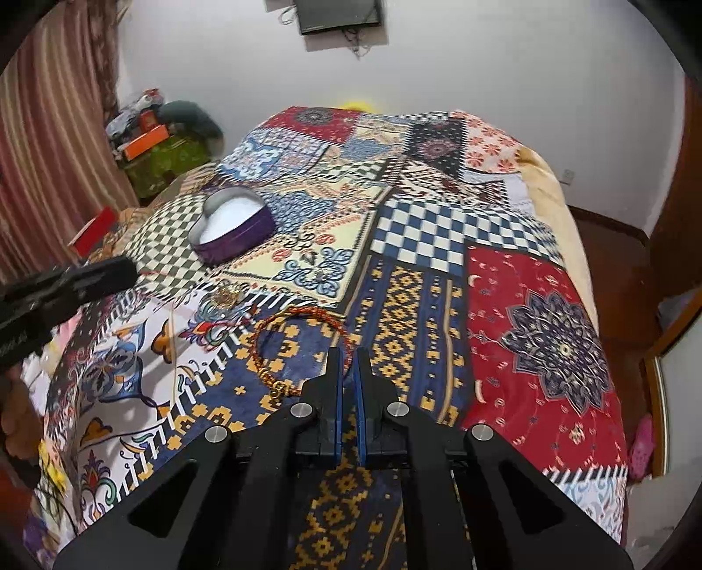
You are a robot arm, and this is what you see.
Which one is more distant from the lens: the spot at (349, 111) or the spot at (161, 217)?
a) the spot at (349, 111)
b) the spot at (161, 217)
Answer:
a
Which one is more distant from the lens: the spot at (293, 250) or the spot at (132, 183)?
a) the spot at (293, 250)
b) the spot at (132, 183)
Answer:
b
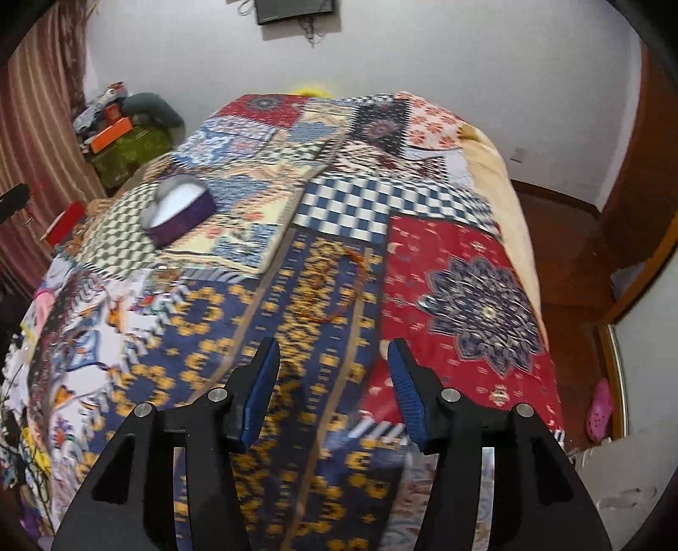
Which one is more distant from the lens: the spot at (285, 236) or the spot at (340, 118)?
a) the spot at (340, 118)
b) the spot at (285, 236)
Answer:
a
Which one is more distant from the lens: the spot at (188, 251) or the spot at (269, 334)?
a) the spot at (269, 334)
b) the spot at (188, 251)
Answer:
b
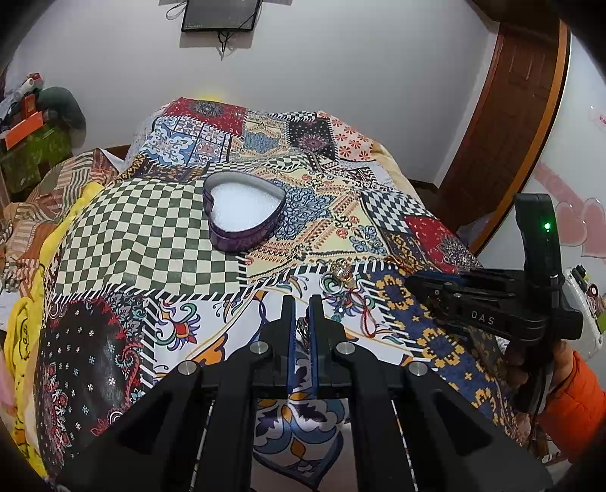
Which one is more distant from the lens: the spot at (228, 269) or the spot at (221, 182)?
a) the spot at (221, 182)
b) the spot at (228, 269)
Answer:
a
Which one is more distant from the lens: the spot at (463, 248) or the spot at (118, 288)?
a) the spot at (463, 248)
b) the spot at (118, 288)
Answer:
a
